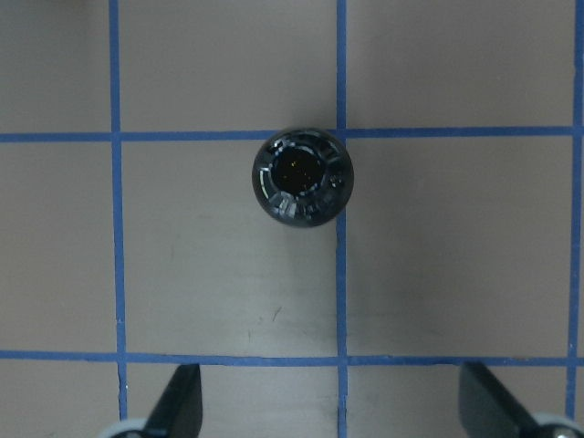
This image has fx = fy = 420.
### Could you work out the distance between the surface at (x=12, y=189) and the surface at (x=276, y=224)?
0.291m

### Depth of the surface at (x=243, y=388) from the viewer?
0.457m

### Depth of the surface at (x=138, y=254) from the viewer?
0.454m

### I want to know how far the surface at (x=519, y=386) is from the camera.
0.444m

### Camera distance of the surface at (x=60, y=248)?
0.458m

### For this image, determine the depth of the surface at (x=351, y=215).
0.443m

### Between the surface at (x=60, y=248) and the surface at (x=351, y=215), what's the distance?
0.316m

